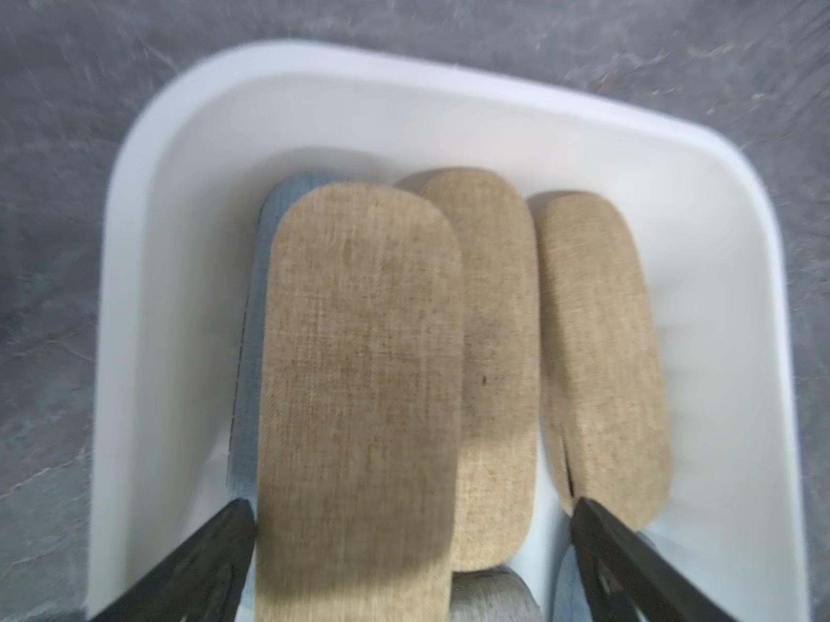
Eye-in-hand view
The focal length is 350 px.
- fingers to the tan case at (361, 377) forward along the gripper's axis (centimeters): 1.8
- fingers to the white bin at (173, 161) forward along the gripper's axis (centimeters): 3.4
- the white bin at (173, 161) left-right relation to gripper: left
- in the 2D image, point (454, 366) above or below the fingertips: above
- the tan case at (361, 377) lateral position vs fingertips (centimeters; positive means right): -1.5
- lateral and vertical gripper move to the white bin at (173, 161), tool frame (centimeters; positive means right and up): [-6.2, 8.1]
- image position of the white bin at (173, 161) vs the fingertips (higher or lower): higher
